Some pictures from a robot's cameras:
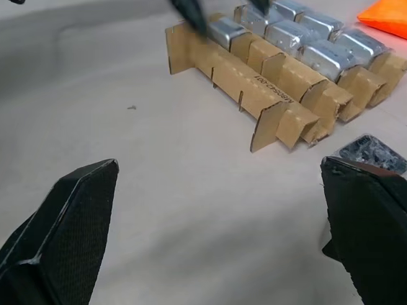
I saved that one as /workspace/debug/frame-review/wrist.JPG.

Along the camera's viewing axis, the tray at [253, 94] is 0.251 meters out.
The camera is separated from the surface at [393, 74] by 0.272 meters.
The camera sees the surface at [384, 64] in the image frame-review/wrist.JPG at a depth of 0.272 meters.
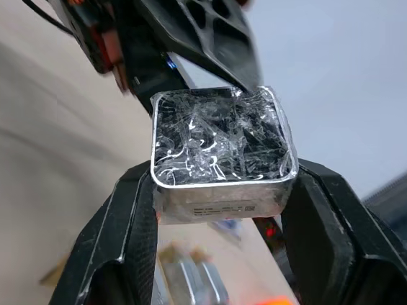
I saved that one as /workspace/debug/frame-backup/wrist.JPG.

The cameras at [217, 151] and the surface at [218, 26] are 0.041 meters apart.
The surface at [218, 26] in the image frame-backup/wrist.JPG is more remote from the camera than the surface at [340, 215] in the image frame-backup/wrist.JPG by 0.026 meters.
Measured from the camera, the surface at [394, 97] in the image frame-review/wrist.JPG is 0.302 meters away.
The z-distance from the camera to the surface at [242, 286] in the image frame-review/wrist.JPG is 0.169 meters.
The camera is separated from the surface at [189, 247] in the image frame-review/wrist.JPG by 0.186 meters.
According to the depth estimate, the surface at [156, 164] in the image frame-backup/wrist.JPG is 0.087 meters from the camera.
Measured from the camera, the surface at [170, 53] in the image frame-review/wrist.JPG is 0.299 meters away.
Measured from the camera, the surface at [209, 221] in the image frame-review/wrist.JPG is 0.200 meters away.
